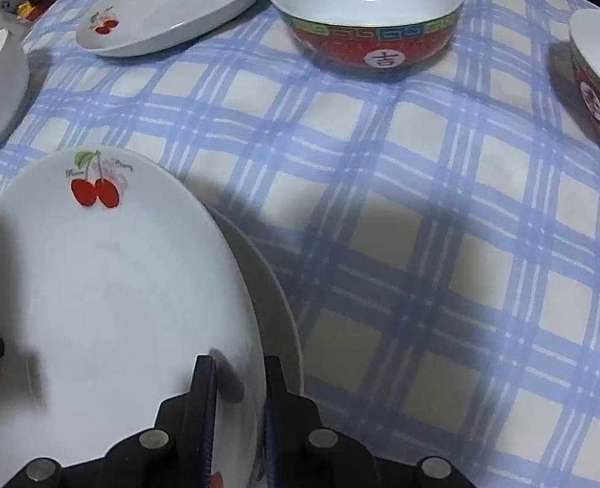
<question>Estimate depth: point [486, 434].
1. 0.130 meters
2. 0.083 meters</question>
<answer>1.</answer>
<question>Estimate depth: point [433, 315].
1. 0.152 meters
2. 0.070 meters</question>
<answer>1.</answer>
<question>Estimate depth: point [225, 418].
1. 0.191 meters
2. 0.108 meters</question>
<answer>2.</answer>
